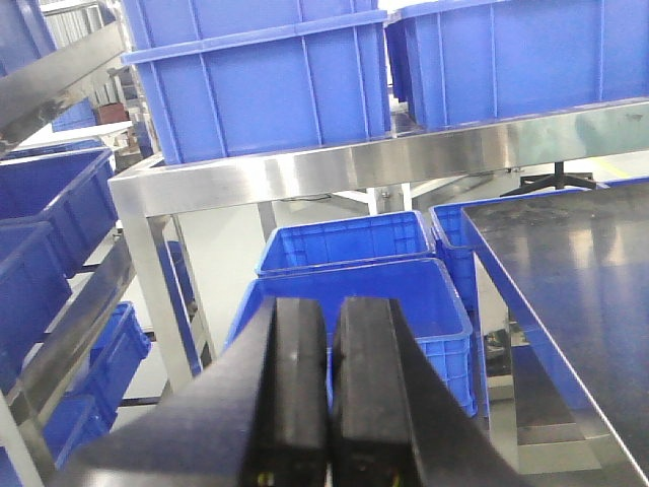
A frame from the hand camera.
Input: Between point (40, 209) and point (385, 422), which is nearer the lens?
Output: point (385, 422)
Input: what is distance of point (172, 45) to the camera
(Unit: cm)
Output: 63.1
Input: Give me the direct distance from point (385, 422) to point (30, 208). (Unit: cm)
Output: 149.4
Input: What is the depth value of point (92, 170), in cm?
Output: 118.8
Input: Judging from the image, how far is point (172, 45) from point (188, 136), in cm?
Output: 11.9
Input: what depth is point (188, 136) at
(Unit: cm)
Output: 68.8
Input: Which is nearest the camera out of point (620, 396) and point (30, 208)?
Output: point (620, 396)
